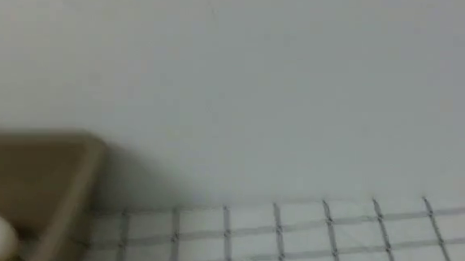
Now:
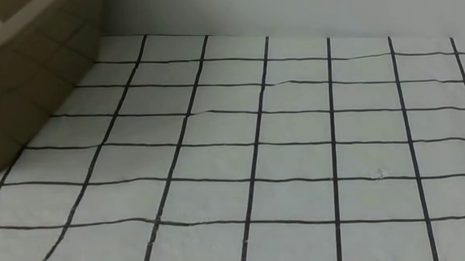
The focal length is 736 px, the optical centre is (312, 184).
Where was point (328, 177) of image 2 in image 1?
out of view
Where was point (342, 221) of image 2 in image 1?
out of view
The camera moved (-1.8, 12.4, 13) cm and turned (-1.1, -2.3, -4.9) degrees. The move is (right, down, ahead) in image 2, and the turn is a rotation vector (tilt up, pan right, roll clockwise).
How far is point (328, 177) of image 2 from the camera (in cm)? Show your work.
Match in image 1: out of view, so can't triangulate
Estimated depth ≈ 42.5 cm
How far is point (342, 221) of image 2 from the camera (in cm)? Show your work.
Match in image 1: out of view, so can't triangulate
Estimated depth ≈ 39.0 cm
